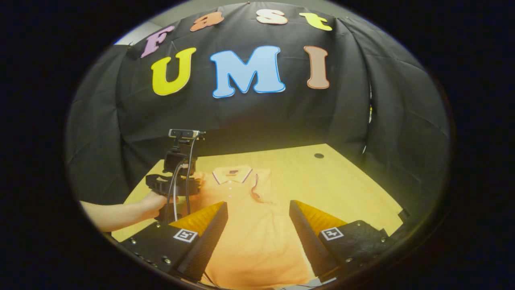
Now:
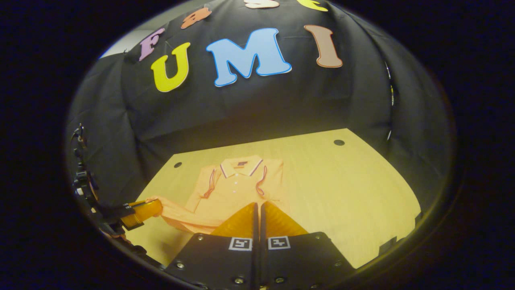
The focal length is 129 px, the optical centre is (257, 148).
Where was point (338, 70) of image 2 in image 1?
[324, 91]
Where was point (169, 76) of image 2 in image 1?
[168, 80]
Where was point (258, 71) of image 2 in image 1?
[255, 87]
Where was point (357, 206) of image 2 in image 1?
[339, 206]
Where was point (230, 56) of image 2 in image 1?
[231, 70]
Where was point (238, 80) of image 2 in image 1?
[236, 94]
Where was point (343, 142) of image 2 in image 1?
[323, 156]
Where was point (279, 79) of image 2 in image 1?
[272, 97]
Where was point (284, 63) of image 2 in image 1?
[279, 82]
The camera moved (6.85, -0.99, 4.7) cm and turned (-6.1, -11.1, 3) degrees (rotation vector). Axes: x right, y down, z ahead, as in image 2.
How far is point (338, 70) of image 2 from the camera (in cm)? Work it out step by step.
Match in image 1: (324, 91)
Lens distortion: too large to triangulate
Depth by eye ≈ 41.2 cm
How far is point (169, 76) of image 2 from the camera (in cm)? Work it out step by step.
Match in image 1: (168, 80)
Lens distortion: too large to triangulate
Depth by eye ≈ 44.3 cm
